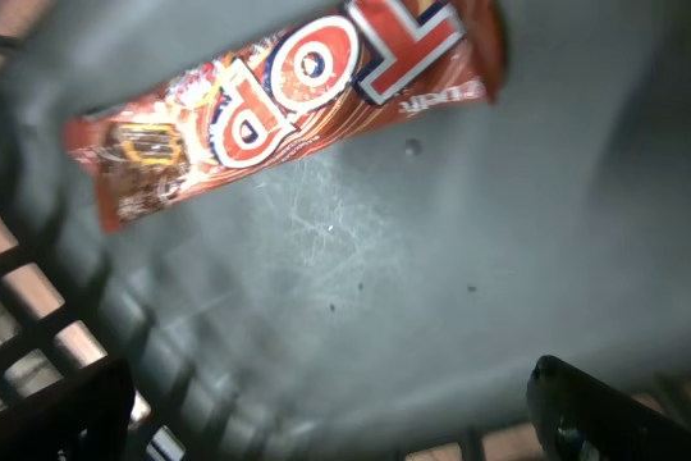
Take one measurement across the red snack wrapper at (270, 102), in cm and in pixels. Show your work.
Actual size ≈ 17.1 cm
Opposite edges: (86, 166), (498, 24)
Size in the image = √((498 − 86)² + (166 − 24)²) = 436 px
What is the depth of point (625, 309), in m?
0.152
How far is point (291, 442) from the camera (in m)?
0.216
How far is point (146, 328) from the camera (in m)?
0.219
